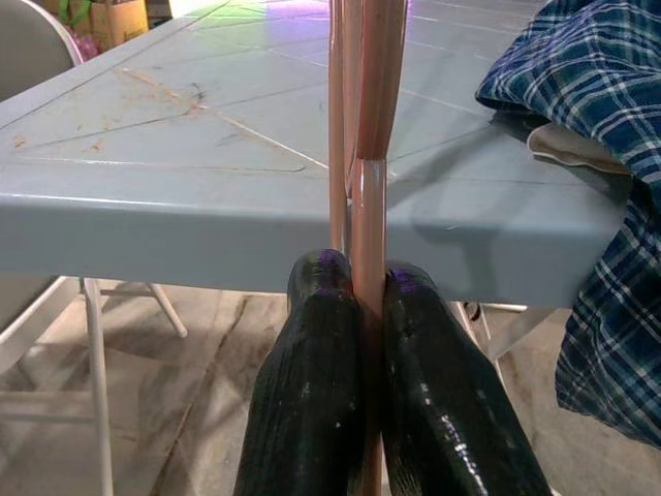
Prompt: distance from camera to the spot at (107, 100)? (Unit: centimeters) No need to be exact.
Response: Around 25 cm.

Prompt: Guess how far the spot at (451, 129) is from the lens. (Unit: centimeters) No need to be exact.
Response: 22 cm.

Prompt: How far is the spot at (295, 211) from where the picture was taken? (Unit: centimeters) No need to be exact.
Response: 16 cm from the camera.

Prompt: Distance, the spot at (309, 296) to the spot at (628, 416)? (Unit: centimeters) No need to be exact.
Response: That's roughly 16 cm.

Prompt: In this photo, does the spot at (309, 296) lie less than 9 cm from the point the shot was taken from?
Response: Yes

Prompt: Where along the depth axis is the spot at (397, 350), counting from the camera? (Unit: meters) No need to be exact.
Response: Somewhere near 0.06 m.

